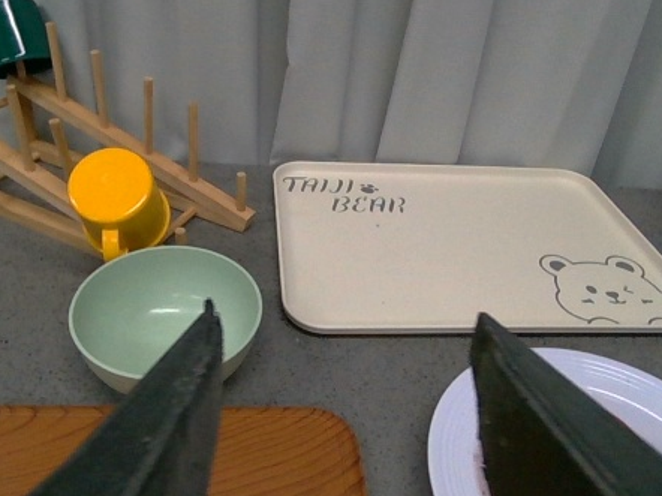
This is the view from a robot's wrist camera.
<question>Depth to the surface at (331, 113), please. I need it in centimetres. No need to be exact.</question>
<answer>approximately 69cm</answer>
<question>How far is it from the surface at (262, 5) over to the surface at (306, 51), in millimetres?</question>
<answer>approximately 68mm</answer>
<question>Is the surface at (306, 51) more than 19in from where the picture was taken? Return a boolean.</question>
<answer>true</answer>
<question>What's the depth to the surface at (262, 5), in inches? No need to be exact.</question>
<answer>approximately 25in</answer>
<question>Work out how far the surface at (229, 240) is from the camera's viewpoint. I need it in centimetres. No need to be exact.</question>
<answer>approximately 60cm</answer>
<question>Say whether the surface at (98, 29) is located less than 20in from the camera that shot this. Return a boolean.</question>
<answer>false</answer>
